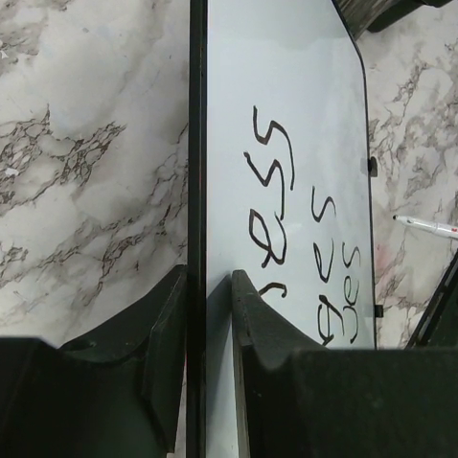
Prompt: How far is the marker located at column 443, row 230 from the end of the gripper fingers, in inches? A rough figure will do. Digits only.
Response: 8

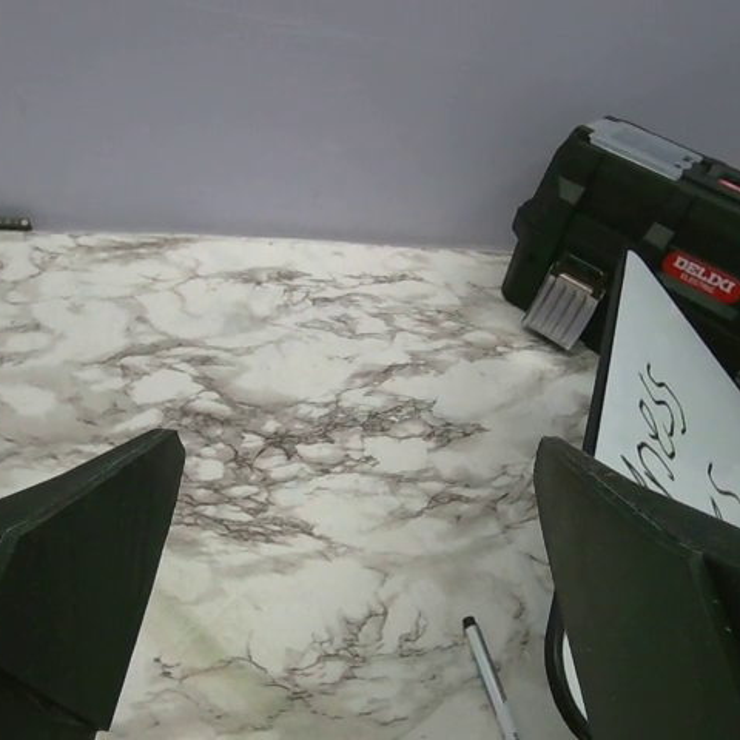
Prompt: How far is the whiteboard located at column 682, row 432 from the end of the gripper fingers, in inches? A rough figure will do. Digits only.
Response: 13

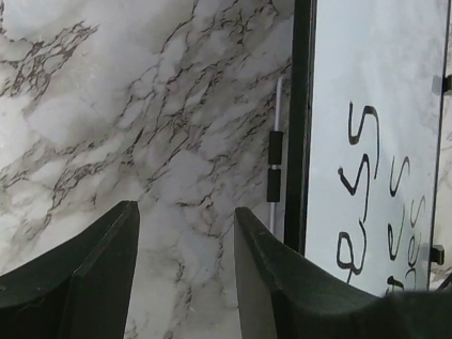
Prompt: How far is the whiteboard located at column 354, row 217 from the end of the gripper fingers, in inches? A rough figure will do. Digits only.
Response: 3

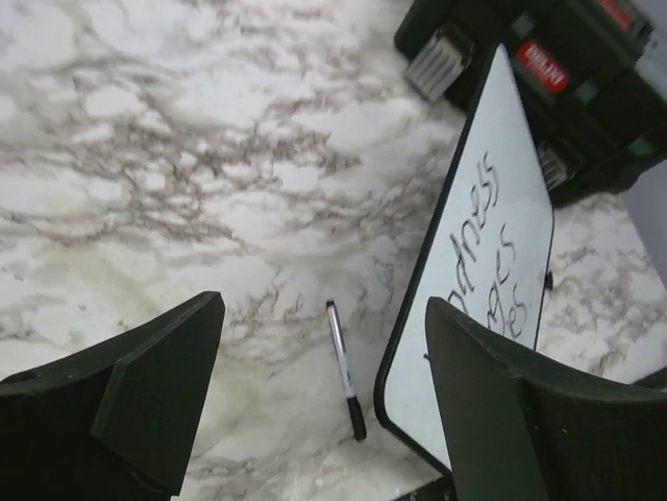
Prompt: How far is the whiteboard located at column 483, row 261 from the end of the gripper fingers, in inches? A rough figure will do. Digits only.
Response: 11

